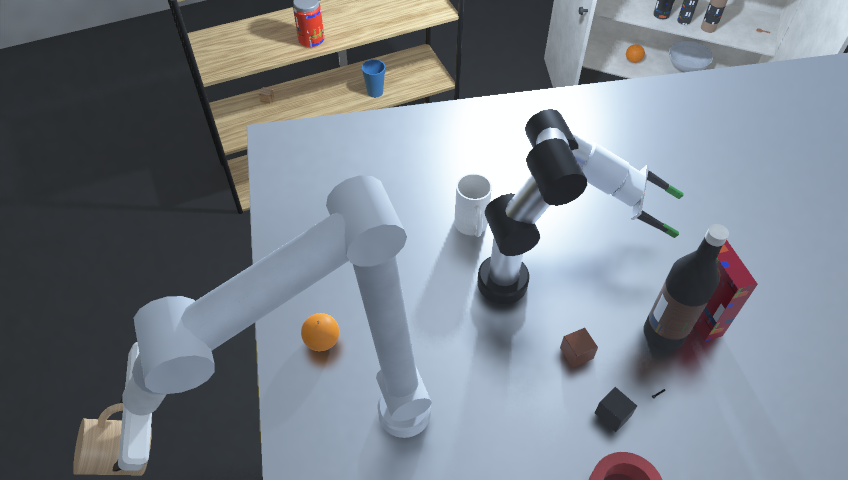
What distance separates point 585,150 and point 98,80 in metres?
2.476

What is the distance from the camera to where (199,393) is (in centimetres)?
217.6

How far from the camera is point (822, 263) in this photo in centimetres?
140.8

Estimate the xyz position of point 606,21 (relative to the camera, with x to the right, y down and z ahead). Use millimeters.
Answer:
(817, -978, 3204)

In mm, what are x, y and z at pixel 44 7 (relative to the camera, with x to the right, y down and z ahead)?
(-1649, -1010, 3109)

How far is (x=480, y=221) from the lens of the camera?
1363 mm

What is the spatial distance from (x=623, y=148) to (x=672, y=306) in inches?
20.19

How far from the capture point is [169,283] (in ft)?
7.932

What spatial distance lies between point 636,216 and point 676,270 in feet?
0.554

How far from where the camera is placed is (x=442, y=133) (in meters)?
1.624

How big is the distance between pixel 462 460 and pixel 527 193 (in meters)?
0.448

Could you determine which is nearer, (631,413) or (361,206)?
(361,206)

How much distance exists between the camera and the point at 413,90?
100.55 inches

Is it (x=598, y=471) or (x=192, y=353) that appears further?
(x=598, y=471)

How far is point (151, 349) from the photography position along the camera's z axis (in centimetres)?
69.4

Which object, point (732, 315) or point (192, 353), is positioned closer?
point (192, 353)

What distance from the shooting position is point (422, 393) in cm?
111.2

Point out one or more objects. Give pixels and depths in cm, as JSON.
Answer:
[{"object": "bottle", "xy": [685, 292], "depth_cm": 115.0}, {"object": "mug", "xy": [469, 208], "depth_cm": 138.2}]
